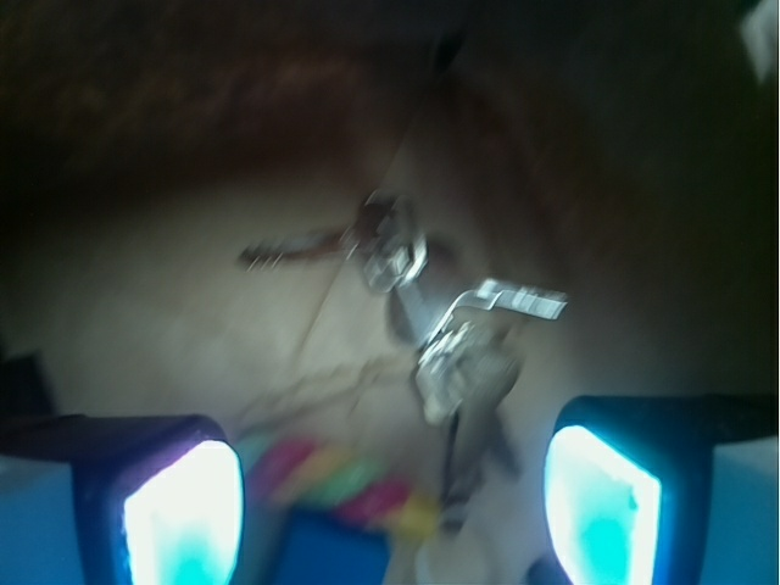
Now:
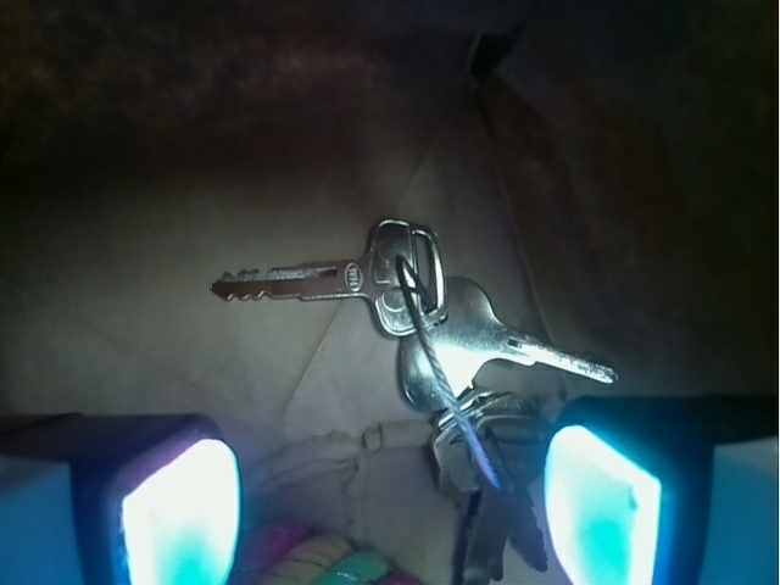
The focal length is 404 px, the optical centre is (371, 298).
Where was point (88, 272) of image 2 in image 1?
[140, 252]
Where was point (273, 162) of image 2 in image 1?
[279, 156]
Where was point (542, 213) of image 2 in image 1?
[501, 182]
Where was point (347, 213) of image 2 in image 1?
[341, 193]
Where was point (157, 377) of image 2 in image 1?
[201, 329]
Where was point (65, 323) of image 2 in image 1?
[125, 292]
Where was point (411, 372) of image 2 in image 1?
[397, 316]
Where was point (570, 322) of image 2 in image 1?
[529, 270]
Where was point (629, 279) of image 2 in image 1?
[573, 230]
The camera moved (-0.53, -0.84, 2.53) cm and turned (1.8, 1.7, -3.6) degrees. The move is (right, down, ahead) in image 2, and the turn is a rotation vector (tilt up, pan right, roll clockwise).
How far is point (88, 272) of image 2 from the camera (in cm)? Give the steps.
Match in image 1: (140, 252)
Lens distortion: too large to triangulate
Depth by eye ≈ 8.9 cm
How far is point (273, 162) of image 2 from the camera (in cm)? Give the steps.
Match in image 1: (279, 156)
Lens distortion: small
With the camera's turn undone = (279, 156) rotated by (-1.8, -1.7, 3.6) degrees = (276, 163)
Shift in x = 276 - 273 = 3 px, too small to triangulate
Depth by eye ≈ 10.0 cm
